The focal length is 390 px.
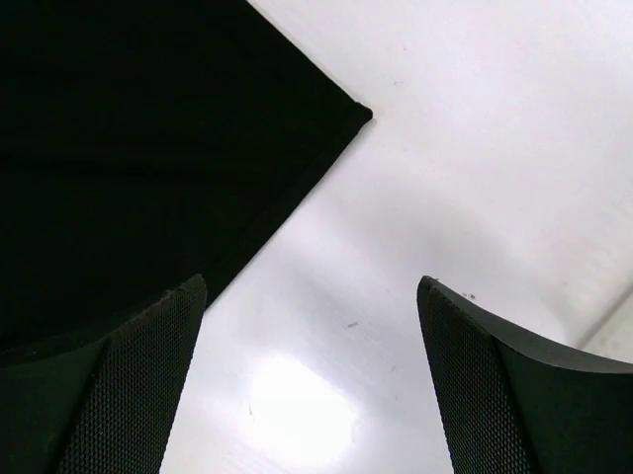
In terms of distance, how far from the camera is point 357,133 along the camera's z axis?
25.5cm

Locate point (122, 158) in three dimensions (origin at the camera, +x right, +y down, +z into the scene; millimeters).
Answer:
(-127, -47, 241)

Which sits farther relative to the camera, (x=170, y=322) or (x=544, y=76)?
(x=544, y=76)

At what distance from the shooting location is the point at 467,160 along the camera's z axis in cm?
26.4

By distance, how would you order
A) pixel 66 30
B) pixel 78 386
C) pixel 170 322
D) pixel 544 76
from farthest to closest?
pixel 544 76, pixel 66 30, pixel 170 322, pixel 78 386

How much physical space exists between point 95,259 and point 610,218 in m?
0.360

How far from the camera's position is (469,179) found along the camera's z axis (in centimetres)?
26.6

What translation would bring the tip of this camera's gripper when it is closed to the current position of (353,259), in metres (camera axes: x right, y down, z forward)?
(0.025, -0.002, 0.119)

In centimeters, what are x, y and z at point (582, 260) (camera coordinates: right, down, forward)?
(18.9, 1.9, 28.3)

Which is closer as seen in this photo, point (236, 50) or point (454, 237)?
point (236, 50)

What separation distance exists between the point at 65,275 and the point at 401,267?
223 mm

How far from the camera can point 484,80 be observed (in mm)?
257

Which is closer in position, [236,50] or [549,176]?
[236,50]

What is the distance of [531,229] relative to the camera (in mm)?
276

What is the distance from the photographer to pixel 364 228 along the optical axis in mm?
265

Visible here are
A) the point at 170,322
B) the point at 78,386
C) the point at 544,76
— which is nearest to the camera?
the point at 78,386

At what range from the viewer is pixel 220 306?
26.5 centimetres

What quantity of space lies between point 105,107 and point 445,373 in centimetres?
24.1

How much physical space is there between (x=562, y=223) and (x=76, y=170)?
32.9 cm

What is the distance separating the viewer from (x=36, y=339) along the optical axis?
0.254m

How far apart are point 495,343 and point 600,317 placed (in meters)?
0.269

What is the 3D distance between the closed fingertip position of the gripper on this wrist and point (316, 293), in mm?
122

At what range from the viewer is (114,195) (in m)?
0.244

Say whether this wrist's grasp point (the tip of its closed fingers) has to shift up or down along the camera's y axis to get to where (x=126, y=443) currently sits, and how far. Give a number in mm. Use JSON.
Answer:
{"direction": "down", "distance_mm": 31}

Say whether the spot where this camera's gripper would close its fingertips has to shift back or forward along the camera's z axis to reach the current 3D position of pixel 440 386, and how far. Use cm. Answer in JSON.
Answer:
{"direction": "back", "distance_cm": 3.1}

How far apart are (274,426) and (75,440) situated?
233mm

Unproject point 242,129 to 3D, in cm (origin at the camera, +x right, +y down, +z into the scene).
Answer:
(-5.2, -6.6, 24.6)
